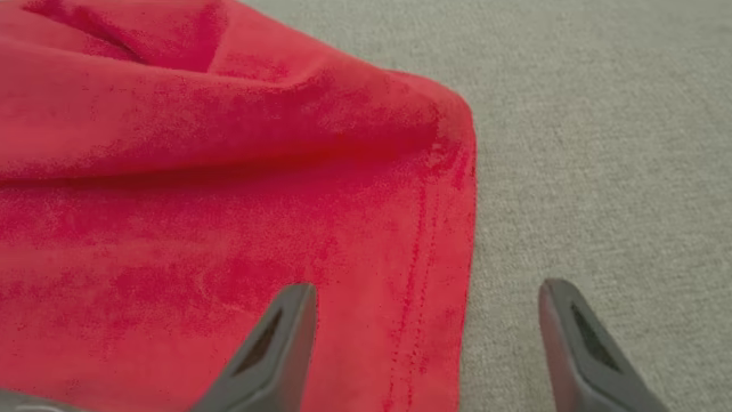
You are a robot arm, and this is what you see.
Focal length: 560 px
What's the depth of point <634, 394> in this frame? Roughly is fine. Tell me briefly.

Point <634, 394> sits 8 centimeters from the camera.

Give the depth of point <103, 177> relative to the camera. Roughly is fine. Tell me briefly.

The distance from the camera to point <103, 177> is 17 centimeters.

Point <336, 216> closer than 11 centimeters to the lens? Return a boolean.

false

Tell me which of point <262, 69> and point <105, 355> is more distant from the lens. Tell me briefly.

Given point <262, 69> and point <105, 355>, the farther one from the lens is point <262, 69>.

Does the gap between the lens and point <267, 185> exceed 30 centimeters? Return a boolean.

false

